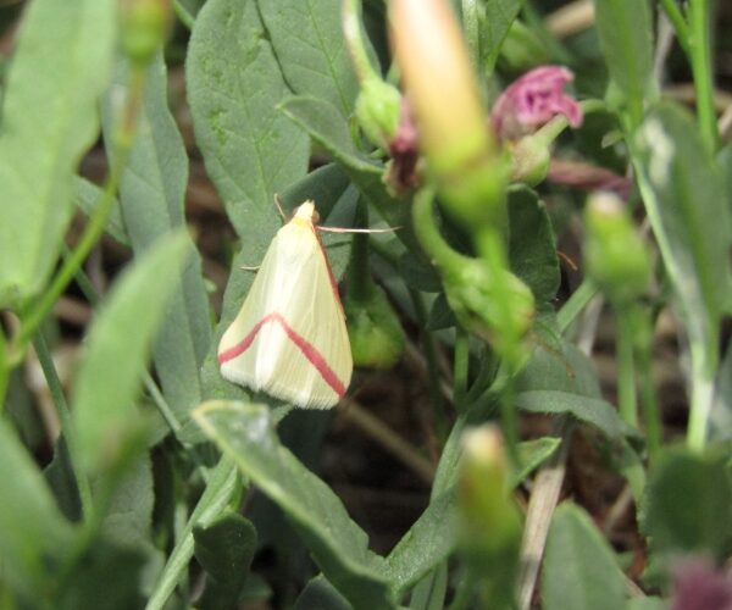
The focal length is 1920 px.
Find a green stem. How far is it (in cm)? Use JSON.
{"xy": [94, 220], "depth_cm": 12.0}
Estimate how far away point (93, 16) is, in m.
0.119
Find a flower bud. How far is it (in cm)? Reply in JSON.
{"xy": [489, 515], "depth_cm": 10.6}
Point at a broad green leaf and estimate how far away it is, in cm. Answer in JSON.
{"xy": [159, 220], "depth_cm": 16.9}
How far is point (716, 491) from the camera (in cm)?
11.6
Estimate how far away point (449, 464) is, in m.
0.149
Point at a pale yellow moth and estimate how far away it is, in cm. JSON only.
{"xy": [292, 323], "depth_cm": 15.9}
